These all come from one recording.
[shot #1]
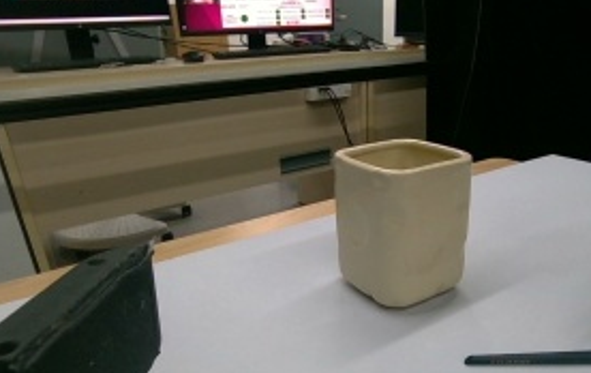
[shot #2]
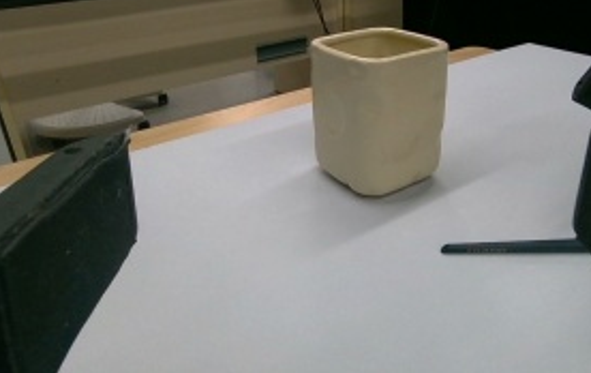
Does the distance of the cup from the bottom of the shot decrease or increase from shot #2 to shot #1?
Decrease.

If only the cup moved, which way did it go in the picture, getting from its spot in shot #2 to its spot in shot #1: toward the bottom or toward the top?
Toward the bottom.

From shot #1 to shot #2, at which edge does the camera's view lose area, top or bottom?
Top.

